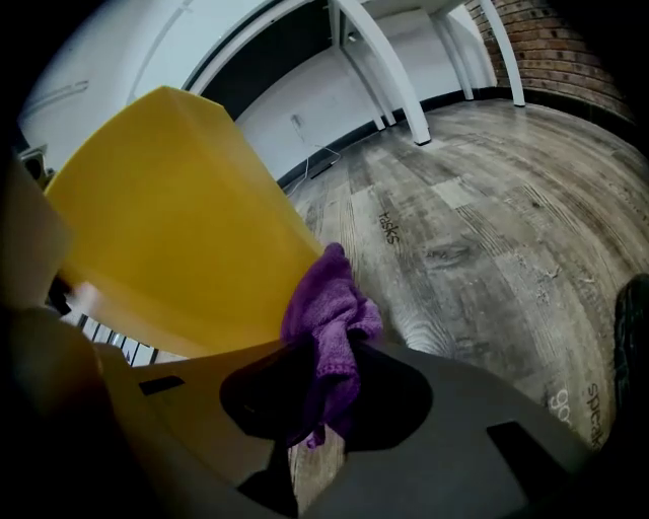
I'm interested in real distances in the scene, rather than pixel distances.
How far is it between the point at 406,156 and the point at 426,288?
514 millimetres

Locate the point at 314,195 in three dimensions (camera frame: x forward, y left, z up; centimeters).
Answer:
(67.9, 6.4, 30.9)

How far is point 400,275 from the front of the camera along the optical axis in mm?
221

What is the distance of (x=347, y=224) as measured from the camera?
0.382m

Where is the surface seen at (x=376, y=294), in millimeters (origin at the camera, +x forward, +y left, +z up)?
(224, -73, -51)

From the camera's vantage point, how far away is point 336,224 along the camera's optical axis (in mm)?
413

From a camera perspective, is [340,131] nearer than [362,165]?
No

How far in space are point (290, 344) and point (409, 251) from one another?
22.7cm

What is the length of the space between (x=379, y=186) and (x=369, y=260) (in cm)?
27.6

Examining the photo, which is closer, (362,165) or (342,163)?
(362,165)

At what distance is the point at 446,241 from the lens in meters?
0.205

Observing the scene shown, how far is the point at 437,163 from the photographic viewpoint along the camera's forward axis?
0.334 m

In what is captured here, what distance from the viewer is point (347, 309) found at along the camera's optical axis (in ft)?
0.372

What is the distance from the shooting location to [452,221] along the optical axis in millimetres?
217

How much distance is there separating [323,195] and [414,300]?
1.821 feet

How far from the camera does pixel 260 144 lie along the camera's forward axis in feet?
3.398

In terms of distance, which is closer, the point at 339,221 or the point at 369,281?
the point at 369,281

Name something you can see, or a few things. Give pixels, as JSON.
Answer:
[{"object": "purple cloth", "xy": [330, 319]}]
